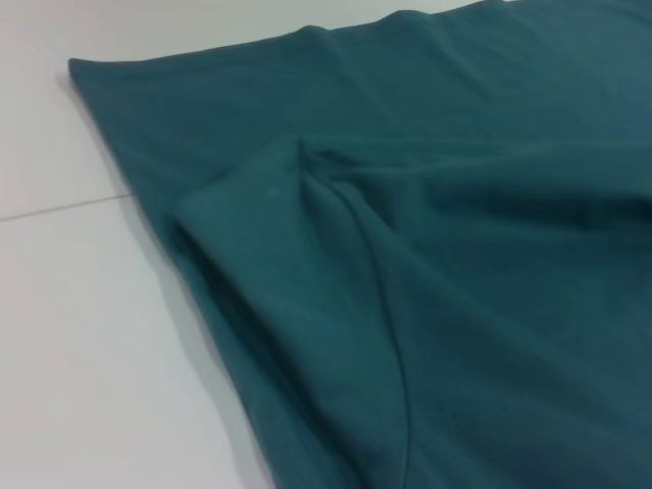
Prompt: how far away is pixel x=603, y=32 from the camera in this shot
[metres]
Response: approx. 0.523 m

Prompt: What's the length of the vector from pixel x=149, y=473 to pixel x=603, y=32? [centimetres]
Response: approx. 49.8 cm

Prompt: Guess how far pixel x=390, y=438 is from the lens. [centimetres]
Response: approx. 23.0 cm

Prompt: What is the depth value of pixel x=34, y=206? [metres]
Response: approx. 0.323 m

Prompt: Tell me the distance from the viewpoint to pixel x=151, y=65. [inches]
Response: approx. 17.1 in

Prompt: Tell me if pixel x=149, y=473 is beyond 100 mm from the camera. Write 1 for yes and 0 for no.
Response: 1

